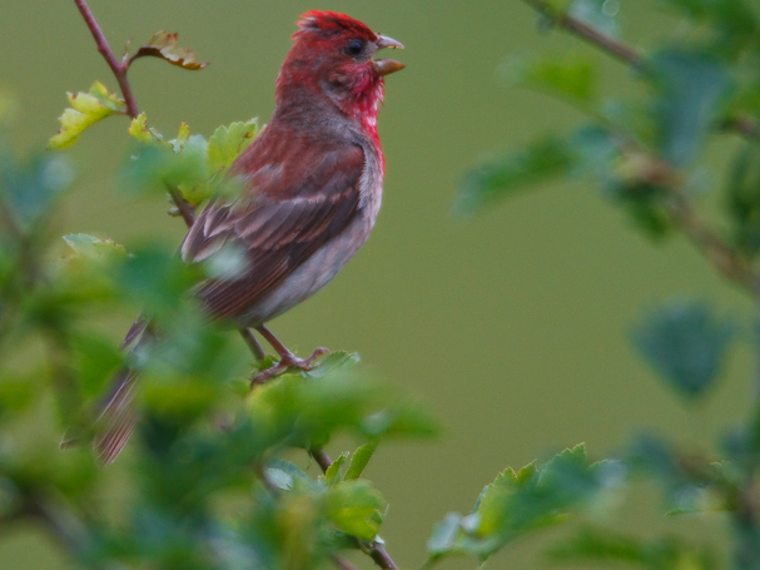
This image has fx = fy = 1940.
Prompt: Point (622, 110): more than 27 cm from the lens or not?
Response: yes

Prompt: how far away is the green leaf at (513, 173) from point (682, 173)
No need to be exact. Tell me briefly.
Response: 4 cm

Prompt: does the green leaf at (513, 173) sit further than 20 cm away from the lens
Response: yes

